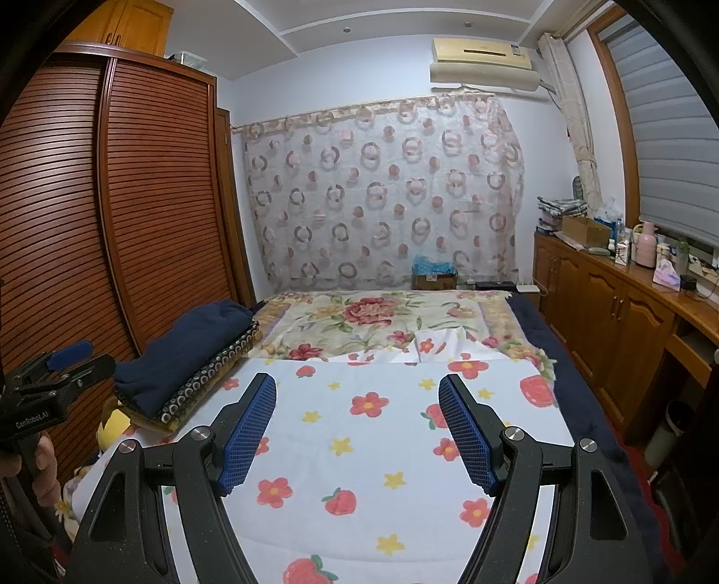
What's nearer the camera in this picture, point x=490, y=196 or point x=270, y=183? Looking at point x=490, y=196 and point x=270, y=183, the camera sits closer to point x=490, y=196.
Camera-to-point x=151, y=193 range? The estimated depth of point x=151, y=193 from the camera is 80 cm.
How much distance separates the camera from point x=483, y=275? Point x=483, y=275 appears at a camera distance of 198 cm.
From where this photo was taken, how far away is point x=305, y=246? The camera is separated from point x=305, y=246 by 220 cm.
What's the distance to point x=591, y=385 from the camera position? In this image, the depth of point x=591, y=385 is roughly 109 cm.
